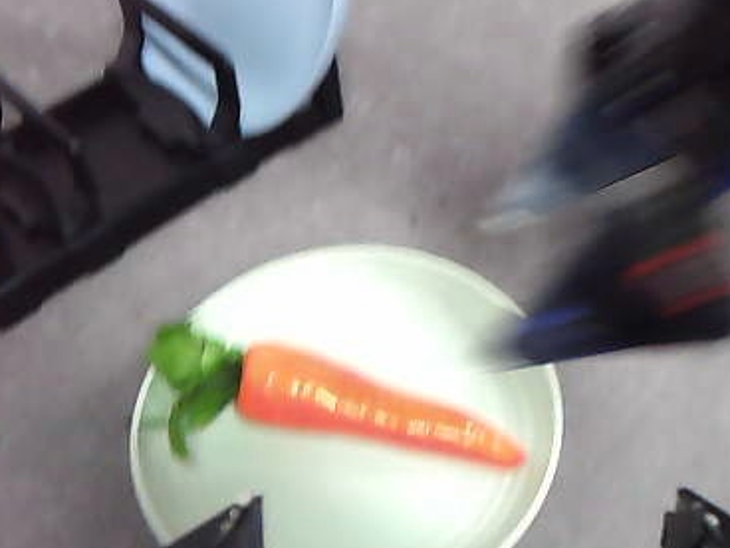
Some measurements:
[request] how far left or right do the fingers have to go to be in line with the rack at (20, 243)
In cm, please. Just the number. Use signs: + is right.
[reply] -23.9
[request] To reach the plate at (346, 529), how far do I go left or right, up or down, forward or back in cm? Just the number. Count right and up and forward as positive.
[reply] [-5.6, -15.5, 24.3]
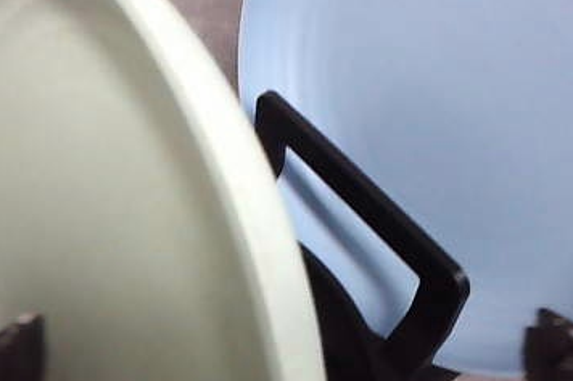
[request] how far left or right do the fingers have to go to be in line with the blue plate at (520, 76)
In cm, please. Just the number. Count right as positive.
[reply] 7.6
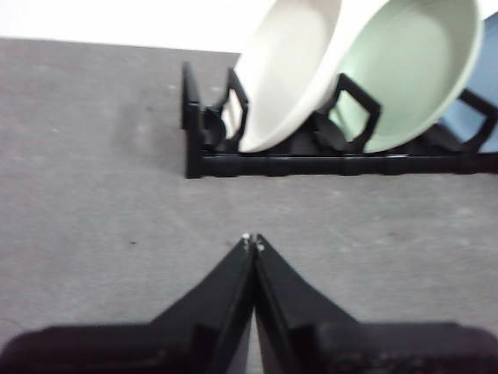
[request] how far left or right do the fingers have to go to be in line with the cream plate at (292, 55)
In cm, please. Just the number. Count right as positive.
[reply] 4.2
